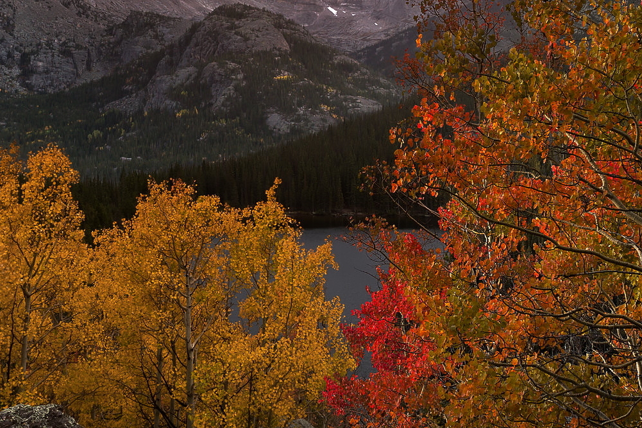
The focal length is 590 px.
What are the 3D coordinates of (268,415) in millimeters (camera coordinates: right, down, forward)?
(-2363, 8175, 25108)

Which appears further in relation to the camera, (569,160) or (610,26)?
(569,160)

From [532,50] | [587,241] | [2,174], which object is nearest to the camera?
[587,241]

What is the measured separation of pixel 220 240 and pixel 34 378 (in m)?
9.21

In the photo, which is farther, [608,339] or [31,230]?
[31,230]

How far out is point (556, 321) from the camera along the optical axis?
9.45 m

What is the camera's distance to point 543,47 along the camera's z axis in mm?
12229

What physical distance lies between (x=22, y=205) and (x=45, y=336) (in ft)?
27.4

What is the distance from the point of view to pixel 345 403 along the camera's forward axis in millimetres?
27719

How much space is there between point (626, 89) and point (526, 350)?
13.4 ft

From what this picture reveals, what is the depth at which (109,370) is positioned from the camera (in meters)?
23.4

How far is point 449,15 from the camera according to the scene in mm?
13630

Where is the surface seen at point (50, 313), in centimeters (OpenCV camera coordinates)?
(-1168, 425, 2435)

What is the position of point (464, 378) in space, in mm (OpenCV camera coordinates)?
(1749, 2056, 8123)

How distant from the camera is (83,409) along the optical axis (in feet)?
81.4

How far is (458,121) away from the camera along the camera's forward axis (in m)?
8.94

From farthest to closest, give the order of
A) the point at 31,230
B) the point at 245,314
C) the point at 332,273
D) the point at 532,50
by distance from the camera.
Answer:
the point at 332,273
the point at 245,314
the point at 31,230
the point at 532,50

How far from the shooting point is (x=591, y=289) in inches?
435

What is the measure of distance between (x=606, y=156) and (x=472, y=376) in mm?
3491

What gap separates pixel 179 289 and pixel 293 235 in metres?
11.5

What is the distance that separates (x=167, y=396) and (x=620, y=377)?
779 inches

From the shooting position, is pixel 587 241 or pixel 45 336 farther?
pixel 45 336

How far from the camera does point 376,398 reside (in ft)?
65.1
